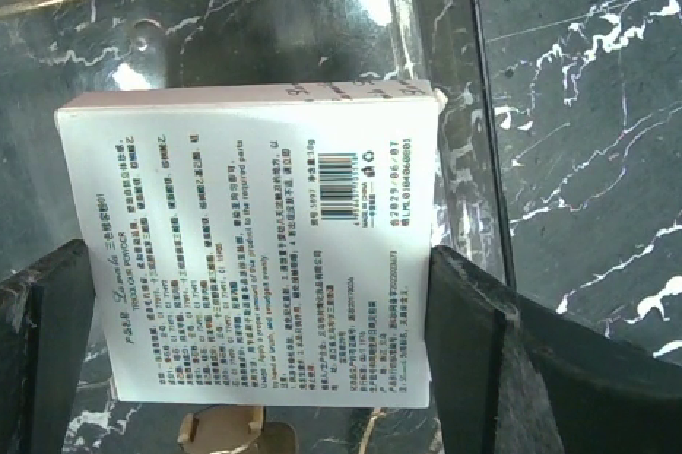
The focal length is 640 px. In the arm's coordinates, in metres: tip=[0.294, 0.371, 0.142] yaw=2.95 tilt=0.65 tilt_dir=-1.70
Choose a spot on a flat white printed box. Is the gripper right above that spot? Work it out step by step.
Flat white printed box: pixel (256, 241)
Spot straight below the gripper: (258, 256)
Offset right in the picture ≈ 0.001 m
Offset up in the picture ≈ 0.007 m
Picture right, in the arm's axes = (cos(yaw), sin(yaw)) = (cos(2.95), sin(2.95)) = (-0.982, 0.190)
Picture up, in the arm's axes = (-sin(yaw), cos(yaw)) = (-0.190, -0.982)
Move = offset right * picture right + offset up * picture up = 0.001 * (-0.982, 0.190) + 0.007 * (-0.190, -0.982) = (-0.002, -0.007) m
Target = tip + move = (0.294, 0.371) + (-0.002, -0.007) = (0.292, 0.364) m
Distance to move = sqrt((-0.002)^2 + (-0.007)^2) = 0.007 m
Lined up (within 0.02 m)? 0.007 < 0.02, so yes
